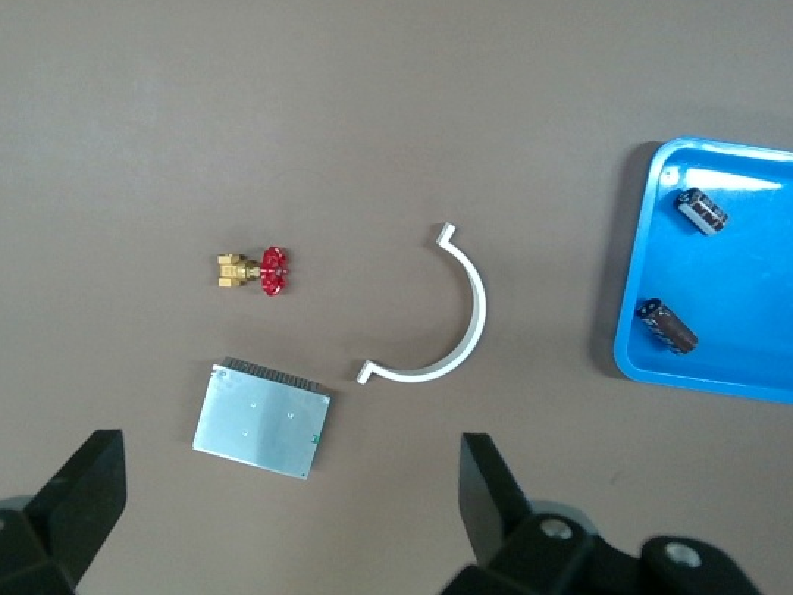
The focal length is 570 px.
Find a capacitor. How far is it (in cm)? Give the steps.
Position in the image: (701, 207)
Edges: (682, 193), (720, 230)
Span in the image = √((720 - 682)² + (230 - 193)²) = 53 px
Actual span ≈ 5.4 cm
Distance from the camera = focal length · actual span / span in the image = 570 · 5.4 / 53 = 58.1 cm
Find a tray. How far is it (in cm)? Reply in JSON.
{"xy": [734, 288], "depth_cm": 62.5}
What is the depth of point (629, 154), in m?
0.61
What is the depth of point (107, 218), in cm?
63.1
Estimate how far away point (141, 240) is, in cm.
63.3
